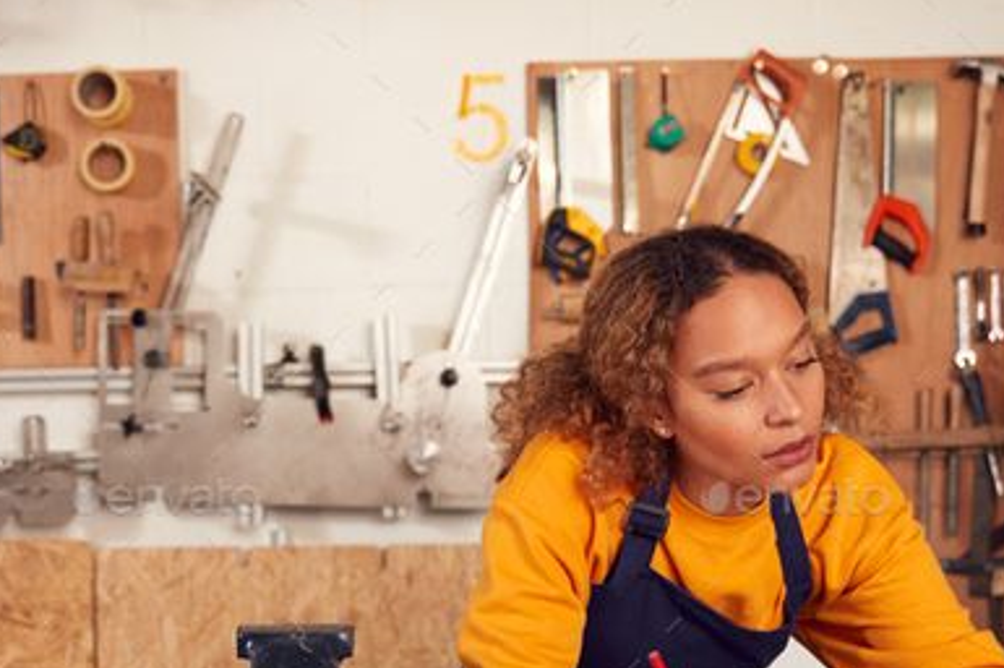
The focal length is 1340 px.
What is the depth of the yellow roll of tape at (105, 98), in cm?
322.1
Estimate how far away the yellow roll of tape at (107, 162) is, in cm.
324.6
